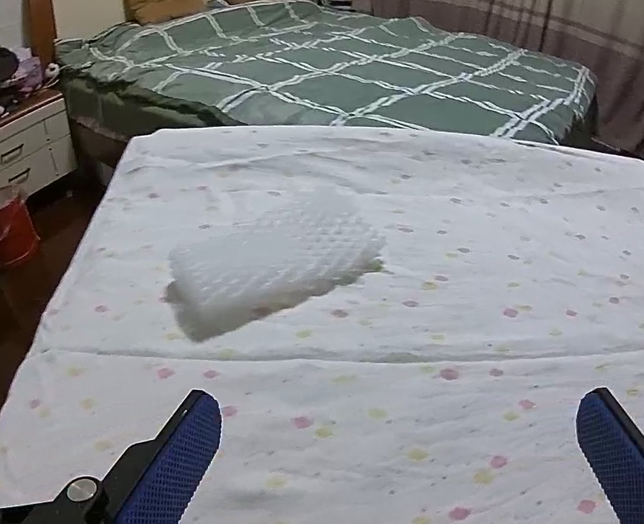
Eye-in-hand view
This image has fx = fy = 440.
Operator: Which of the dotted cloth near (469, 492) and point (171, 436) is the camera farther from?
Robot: The dotted cloth near (469, 492)
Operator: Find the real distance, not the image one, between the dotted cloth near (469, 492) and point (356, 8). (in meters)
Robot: 3.551 m
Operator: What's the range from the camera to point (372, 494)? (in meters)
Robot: 0.187 m
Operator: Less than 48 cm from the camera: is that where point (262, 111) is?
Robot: No
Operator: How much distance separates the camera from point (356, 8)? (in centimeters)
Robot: 304.7 cm
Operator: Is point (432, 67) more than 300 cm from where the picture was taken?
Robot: No
